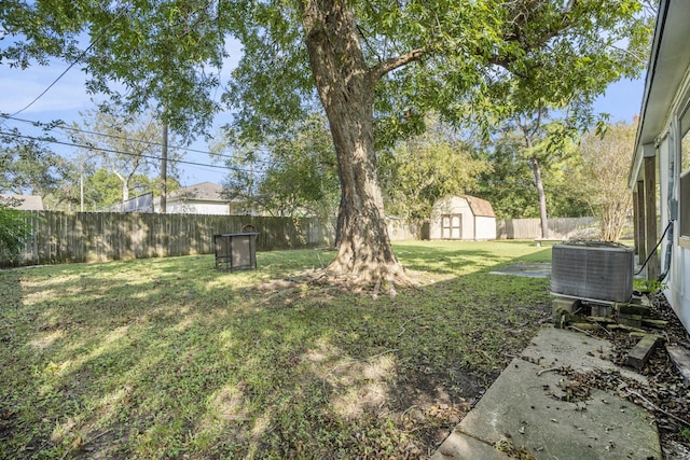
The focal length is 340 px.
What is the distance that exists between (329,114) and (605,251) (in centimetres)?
424

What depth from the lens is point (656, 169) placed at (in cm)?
552

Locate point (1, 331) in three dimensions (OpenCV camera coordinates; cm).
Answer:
(-340, 100, 333)

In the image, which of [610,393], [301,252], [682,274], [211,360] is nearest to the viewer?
[610,393]

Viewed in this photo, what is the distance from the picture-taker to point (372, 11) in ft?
16.0

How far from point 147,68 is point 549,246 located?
1653 centimetres

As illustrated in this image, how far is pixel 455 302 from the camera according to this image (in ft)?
14.5

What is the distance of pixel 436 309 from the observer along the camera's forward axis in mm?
4066

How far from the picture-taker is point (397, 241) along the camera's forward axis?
22.3 meters

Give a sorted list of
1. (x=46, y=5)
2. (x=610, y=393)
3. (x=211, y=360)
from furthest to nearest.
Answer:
(x=46, y=5), (x=211, y=360), (x=610, y=393)

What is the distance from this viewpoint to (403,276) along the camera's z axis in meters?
5.67

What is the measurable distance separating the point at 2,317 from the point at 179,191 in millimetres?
20926

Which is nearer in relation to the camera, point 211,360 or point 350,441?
point 350,441

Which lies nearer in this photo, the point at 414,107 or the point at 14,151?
the point at 414,107

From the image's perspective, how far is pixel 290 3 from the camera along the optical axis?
6.07m

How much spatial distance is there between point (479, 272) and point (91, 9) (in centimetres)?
852

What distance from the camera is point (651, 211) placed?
527 centimetres

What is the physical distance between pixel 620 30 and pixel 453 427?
7795 mm

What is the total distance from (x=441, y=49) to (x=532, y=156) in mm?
19876

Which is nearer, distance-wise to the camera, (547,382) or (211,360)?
(547,382)

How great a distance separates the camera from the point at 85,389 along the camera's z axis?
2188 millimetres

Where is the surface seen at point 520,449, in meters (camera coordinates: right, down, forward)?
(0.79, 0.99, 1.51)

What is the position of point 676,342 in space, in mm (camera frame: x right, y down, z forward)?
(2796, 946, 2834)
